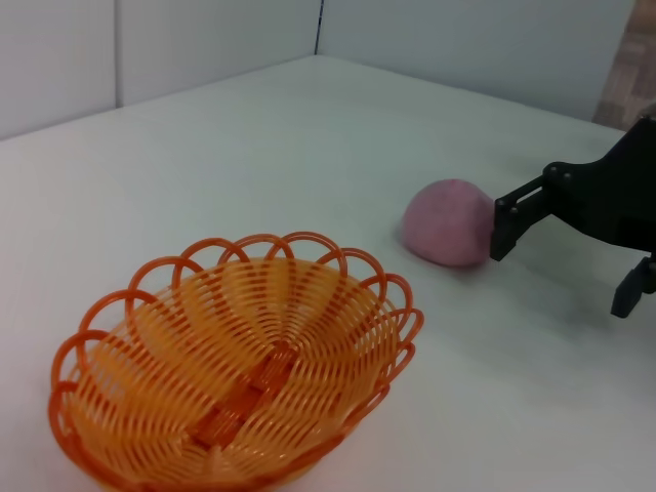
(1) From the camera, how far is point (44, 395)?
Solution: 25.9cm
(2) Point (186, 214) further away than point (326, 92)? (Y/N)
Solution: N
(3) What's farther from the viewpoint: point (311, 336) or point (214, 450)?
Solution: point (311, 336)
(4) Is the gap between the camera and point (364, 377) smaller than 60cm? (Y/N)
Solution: Y
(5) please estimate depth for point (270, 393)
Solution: 27.0cm
